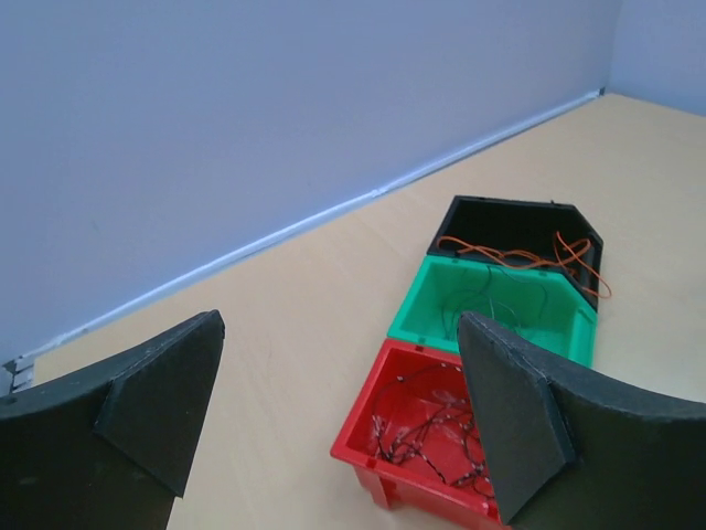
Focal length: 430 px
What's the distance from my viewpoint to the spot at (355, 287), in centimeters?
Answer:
57.6 centimeters
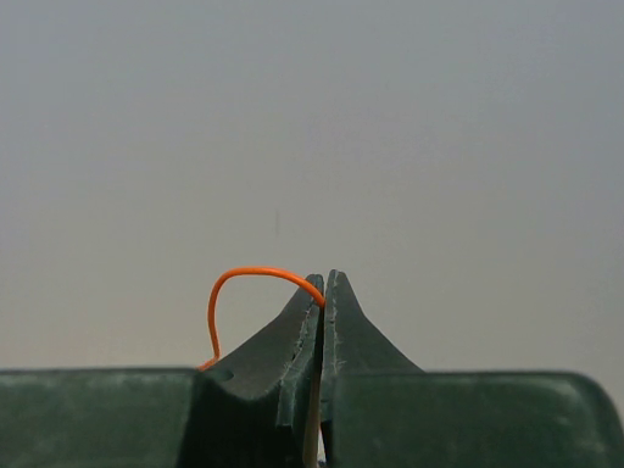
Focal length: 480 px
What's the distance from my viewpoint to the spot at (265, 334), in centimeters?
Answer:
9.6 centimeters
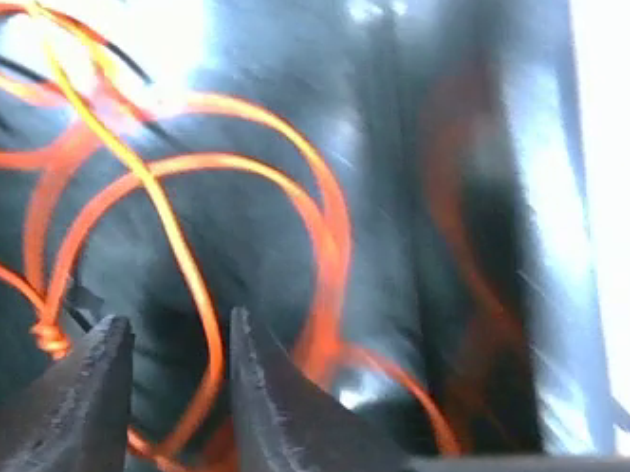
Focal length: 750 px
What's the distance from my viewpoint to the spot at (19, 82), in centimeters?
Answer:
15.1 centimeters
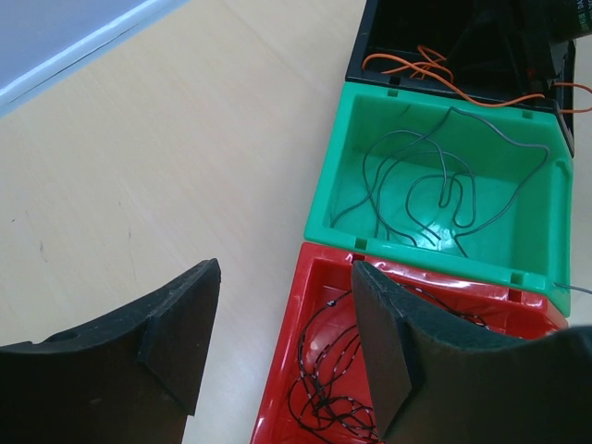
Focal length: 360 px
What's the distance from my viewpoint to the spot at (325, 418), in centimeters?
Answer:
25.6 centimeters
